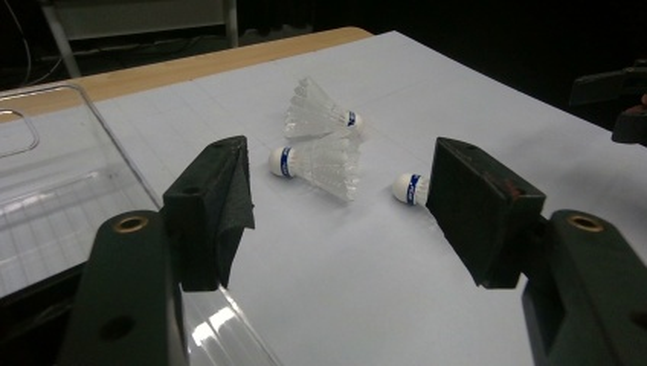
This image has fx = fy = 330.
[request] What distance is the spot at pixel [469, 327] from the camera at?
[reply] The spot at pixel [469, 327] sits about 32.4 centimetres away.
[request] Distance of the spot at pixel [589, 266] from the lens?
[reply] The spot at pixel [589, 266] sits about 6.2 centimetres away.
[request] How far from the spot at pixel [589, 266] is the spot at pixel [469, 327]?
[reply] Just about 30.4 centimetres.
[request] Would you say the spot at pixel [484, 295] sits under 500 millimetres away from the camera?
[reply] Yes
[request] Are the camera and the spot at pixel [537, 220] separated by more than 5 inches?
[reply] No
